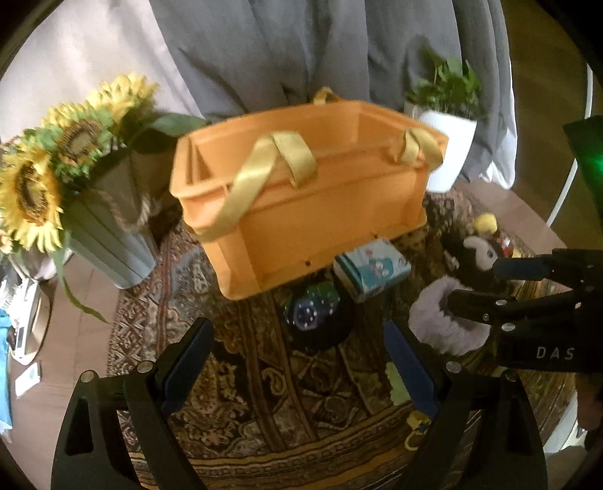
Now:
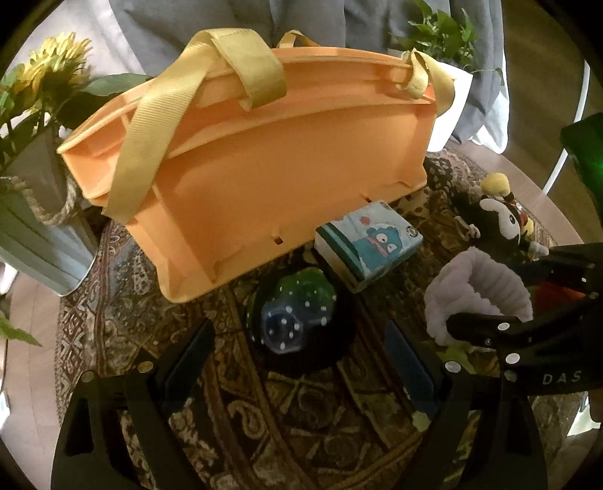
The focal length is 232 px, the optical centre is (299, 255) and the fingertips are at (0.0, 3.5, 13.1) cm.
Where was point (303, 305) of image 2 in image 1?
[320, 303]
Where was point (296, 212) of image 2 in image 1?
[321, 244]
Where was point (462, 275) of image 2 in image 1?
[435, 297]
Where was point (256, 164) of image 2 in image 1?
[297, 214]
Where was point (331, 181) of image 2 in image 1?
[347, 224]
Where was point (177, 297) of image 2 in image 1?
[233, 296]
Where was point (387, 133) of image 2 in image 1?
[390, 189]
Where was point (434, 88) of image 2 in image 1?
[424, 155]
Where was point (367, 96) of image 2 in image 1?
[374, 167]
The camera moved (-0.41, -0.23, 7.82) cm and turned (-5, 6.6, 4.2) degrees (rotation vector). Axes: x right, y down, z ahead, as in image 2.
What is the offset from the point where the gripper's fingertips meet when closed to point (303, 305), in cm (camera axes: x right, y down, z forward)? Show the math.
In image 1: (320, 303)
Lens distortion: small
Without the rotation = (320, 303) rotated by (5, -6.6, -4.2) degrees = (296, 281)
Disparity in y = 281 - 305 = -24 px
Pixels from centre = 281 - 255 = 26 px
Depth = (focal length × move down - pixels from centre × move ahead) / disparity = (232 × (-0.23) - 26 × 7.82) / (-24) = (-53.36 - 203.32) / (-24) = -256.68 / (-24) = 10.7 cm
Right of the camera = (x - centre x) × depth / focal length = (303 - 299) × 10.7 / 232 = 0.2 cm
Down from the camera = (y - centre y) × depth / focal length = (305 - 255) × 10.7 / 232 = 2.3 cm
Offset = (right, down, depth) - fingertips = (0.2, 2.3, 10.7) - (0.0, 3.5, 13.1) = (0.2, -1.2, -2.4) cm
Between the fingers? maybe
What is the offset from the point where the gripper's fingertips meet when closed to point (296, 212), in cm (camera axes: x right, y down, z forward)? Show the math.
In image 1: (321, 244)
Lens distortion: small
Without the rotation = (321, 244) rotated by (5, -6.6, -4.2) degrees = (293, 223)
Disparity in y = 223 - 212 = 11 px
Pixels from centre = 223 - 255 = -32 px
Depth = (focal length × move down - pixels from centre × move ahead) / disparity = (232 × (-0.23) - (-32) × 7.82) / 11 = (-53.36 - (-250.24)) / 11 = 196.88 / 11 = 17.9 cm
Right of the camera = (x - centre x) × depth / focal length = (296 - 299) × 17.9 / 232 = -0.2 cm
Down from the camera = (y - centre y) × depth / focal length = (212 - 255) × 17.9 / 232 = -3.3 cm
Offset = (right, down, depth) - fingertips = (-0.2, -3.3, 17.9) - (0.0, 3.5, 13.1) = (-0.2, -6.8, 4.8) cm
Between the fingers? no
